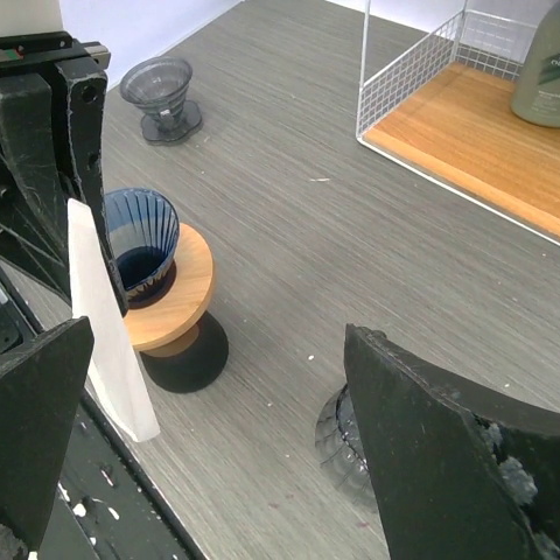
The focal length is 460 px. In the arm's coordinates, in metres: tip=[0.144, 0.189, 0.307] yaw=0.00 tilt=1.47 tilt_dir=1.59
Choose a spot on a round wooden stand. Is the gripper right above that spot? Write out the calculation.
Round wooden stand: pixel (176, 368)
Going straight down, the gripper lands at: (295, 491)
Error right in the picture ≈ -0.095 m
Error up in the picture ≈ 0.100 m
Picture right, in the arm's axes = (cos(yaw), sin(yaw)) = (cos(0.00), sin(0.00)) = (1.000, 0.000)
Picture up, in the arm's axes = (-sin(yaw), cos(yaw)) = (0.000, 1.000)
Move = error right × picture right + error up × picture up = -0.095 × (1.000, 0.000) + 0.100 × (0.000, 1.000) = (-0.095, 0.100) m
Target = tip + move = (0.144, 0.189) + (-0.095, 0.100) = (0.049, 0.289) m
Length of the move = √((-0.095)² + 0.100²) = 0.138 m
Lined up (within 0.02 m)? 0.138 ≥ 0.02, so no
